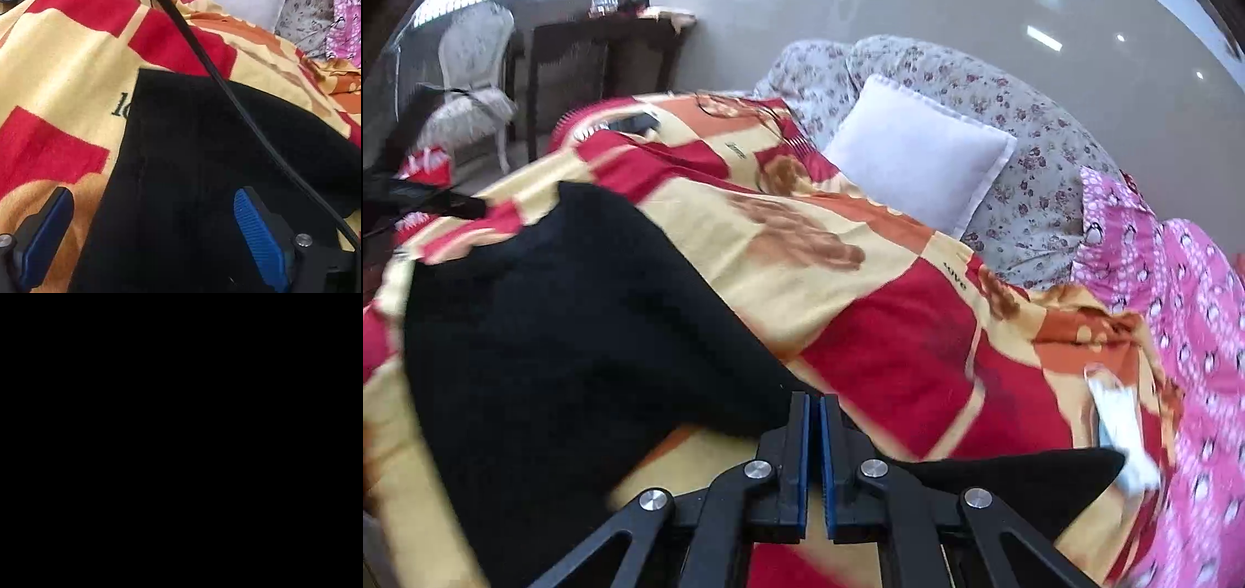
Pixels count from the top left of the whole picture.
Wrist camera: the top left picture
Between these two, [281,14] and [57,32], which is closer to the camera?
[57,32]

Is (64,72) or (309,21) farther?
(309,21)

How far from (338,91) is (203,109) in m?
0.690

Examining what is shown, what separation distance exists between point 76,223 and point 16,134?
0.077 metres

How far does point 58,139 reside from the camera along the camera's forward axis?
0.547ft

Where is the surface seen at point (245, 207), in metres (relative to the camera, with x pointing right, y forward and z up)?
(0.030, 0.109, -0.029)

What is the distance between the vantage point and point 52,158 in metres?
0.159

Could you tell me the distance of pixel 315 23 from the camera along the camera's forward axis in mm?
792

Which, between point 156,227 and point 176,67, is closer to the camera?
point 156,227

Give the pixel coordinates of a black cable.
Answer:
(166, 7)

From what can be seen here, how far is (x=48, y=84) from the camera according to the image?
172 mm

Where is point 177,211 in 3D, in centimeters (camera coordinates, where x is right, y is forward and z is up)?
(-0.1, 16.5, -4.5)

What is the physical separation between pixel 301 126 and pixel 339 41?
901 mm

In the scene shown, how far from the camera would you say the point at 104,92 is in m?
0.197

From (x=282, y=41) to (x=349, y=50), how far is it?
19.96 inches

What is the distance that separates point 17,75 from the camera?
6.19 inches

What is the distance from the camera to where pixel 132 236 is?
143 mm

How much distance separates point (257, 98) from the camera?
0.200 m
